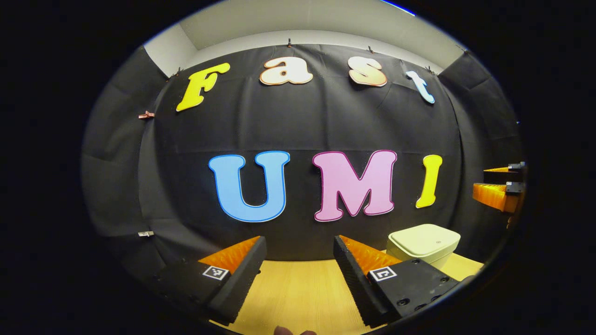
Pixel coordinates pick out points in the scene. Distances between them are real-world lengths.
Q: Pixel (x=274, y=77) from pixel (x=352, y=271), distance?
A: Best guess: 0.690 metres.
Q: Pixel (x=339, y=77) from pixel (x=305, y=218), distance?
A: Best guess: 0.679 metres.
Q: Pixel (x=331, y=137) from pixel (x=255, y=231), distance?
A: Best guess: 0.513 metres.
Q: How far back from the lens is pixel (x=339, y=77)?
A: I'd estimate 0.501 metres.
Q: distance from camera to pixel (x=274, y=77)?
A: The camera is 0.502 metres from pixel (x=274, y=77).
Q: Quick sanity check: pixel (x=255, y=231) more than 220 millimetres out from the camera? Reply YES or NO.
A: YES.
